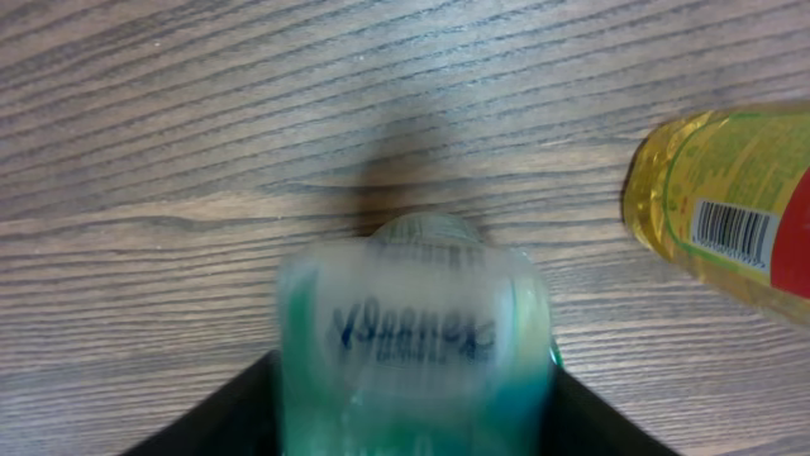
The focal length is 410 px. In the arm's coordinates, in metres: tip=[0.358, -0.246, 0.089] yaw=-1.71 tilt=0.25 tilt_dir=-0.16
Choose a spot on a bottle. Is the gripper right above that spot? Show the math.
Bottle: at (718, 181)
Going straight down, the gripper lands at: (402, 374)
Error right in the image ≈ 0.098 m
Error up in the image ≈ 0.042 m
Image right, in the arm's axes = (cos(yaw), sin(yaw)) = (cos(-1.71), sin(-1.71)) = (-0.139, -0.990)
Image up, in the arm's axes = (-sin(yaw), cos(yaw)) = (0.990, -0.139)
Move = error right × image right + error up × image up = 0.098 × (-0.139, -0.990) + 0.042 × (0.990, -0.139) = (0.028, -0.103) m
New position = tip + move = (0.358, -0.246) + (0.028, -0.103) = (0.386, -0.349) m
Length of the move = √(0.028² + (-0.103)²) = 0.107 m
Lined up (within 0.02 m)? 0.107 ≥ 0.02, so no
